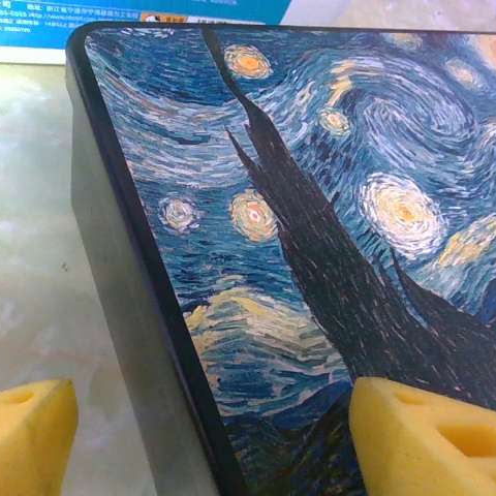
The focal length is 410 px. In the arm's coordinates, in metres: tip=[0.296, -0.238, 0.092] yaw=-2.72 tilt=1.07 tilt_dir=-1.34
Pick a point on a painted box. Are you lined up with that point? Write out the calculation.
Painted box: pixel (316, 193)
Where the gripper would land if lowered straight down: (212, 374)
Error right in the image ~ 0.030 m
Error up in the image ~ 0.054 m
Image right, in the arm's axes = (cos(yaw), sin(yaw)) = (cos(-2.72), sin(-2.72)) = (-0.912, -0.409)
Image up, in the arm's axes = (-sin(yaw), cos(yaw)) = (0.409, -0.912)
Move = error right * image right + error up * image up = 0.030 * (-0.912, -0.409) + 0.054 * (0.409, -0.912) = (-0.005, -0.062) m
Target = tip + move = (0.296, -0.238) + (-0.005, -0.062) = (0.291, -0.300) m
Distance to move = sqrt((-0.005)**2 + (-0.062)**2) = 0.062 m
Lined up (within 0.02 m)? 0.062 >= 0.02, so no
